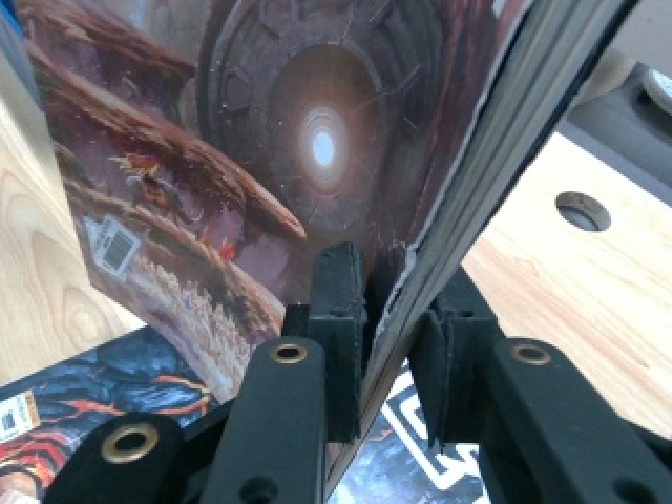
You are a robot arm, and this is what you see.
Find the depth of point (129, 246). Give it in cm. 20.5 cm
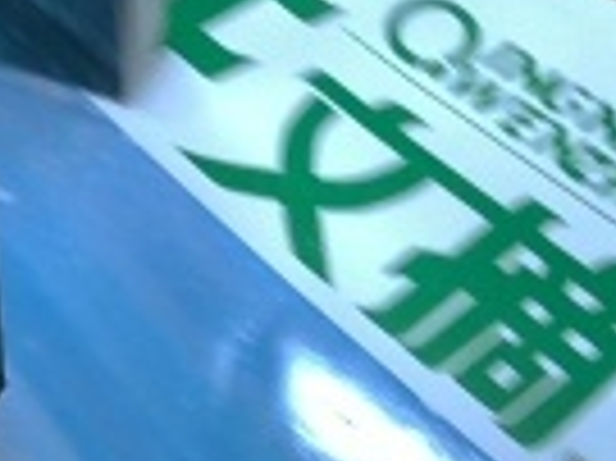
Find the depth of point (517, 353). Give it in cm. 13.5 cm
